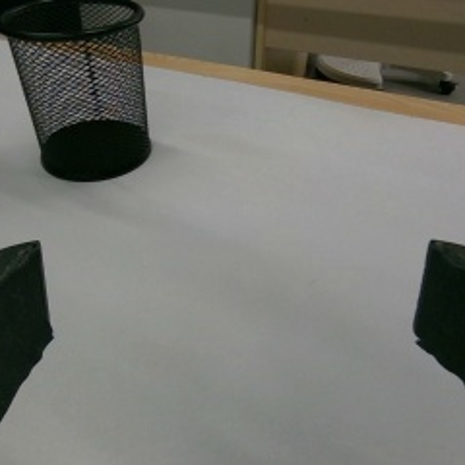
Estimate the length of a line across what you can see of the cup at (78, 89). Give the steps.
Physical size ≈ 7.6 cm
Edges: (24, 93), (144, 86)
Apparent size = √((144 - 24)² + (93 - 86)²) = 120 px
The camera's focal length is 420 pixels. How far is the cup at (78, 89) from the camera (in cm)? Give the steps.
Depth = focal length × physical size / apparent size = 420 × 7.6 / 120 = 26.6 cm
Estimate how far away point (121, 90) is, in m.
0.26
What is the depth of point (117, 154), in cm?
28.8
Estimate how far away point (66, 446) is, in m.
0.16
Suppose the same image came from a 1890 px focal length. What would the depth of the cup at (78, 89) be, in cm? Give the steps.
Depth = focal length × physical size / apparent size = 1890 × 7.6 / 120 = 119.7 cm
